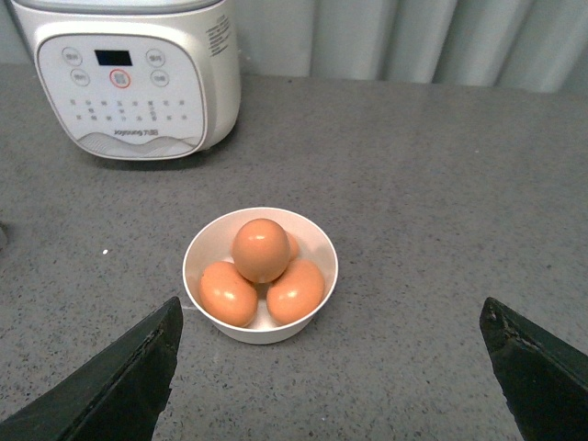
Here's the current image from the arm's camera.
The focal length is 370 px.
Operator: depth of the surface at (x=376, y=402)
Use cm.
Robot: roughly 25.5 centimeters
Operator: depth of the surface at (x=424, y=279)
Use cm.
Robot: roughly 33.4 centimeters
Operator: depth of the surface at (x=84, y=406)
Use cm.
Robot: roughly 6.3 centimeters
